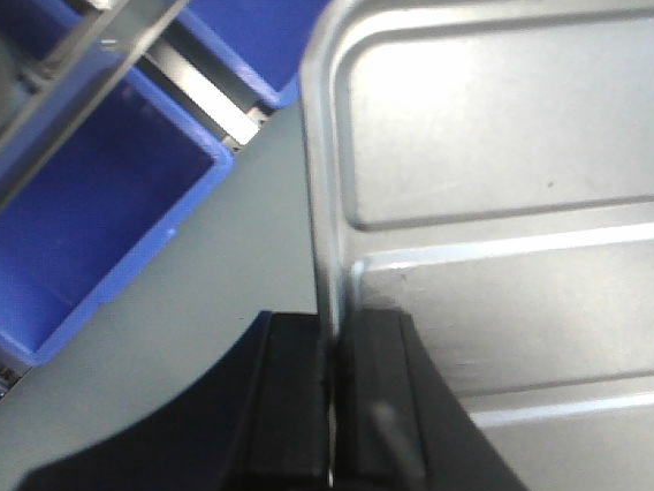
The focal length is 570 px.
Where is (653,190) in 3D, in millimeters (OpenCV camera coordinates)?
(68, -11, 119)

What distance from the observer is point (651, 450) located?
0.14 m

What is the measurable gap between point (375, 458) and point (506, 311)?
0.216ft

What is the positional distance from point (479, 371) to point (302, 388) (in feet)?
0.20

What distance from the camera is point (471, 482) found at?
64 mm

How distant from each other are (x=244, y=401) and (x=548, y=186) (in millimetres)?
76

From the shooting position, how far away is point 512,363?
12.9cm

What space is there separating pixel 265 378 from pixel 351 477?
22 mm

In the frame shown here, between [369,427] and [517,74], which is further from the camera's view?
[517,74]

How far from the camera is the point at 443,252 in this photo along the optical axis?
116 mm

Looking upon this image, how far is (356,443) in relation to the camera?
2.82 inches

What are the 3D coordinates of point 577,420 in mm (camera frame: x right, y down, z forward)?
(59, 41, 135)

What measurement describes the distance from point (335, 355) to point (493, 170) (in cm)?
4.8

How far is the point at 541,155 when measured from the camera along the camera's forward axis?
11.4cm

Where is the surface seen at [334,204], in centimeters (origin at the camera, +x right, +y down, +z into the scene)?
(0.1, -0.8, 10.8)

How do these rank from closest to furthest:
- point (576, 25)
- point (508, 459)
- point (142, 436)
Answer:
1. point (142, 436)
2. point (576, 25)
3. point (508, 459)

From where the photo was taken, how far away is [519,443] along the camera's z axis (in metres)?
0.14

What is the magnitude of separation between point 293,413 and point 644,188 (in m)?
0.09

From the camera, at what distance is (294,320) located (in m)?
0.10

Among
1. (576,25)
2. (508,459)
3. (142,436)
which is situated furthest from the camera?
(508,459)

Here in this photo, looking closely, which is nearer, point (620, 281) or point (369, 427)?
point (369, 427)

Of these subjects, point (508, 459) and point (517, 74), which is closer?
point (517, 74)

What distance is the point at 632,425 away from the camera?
0.14m
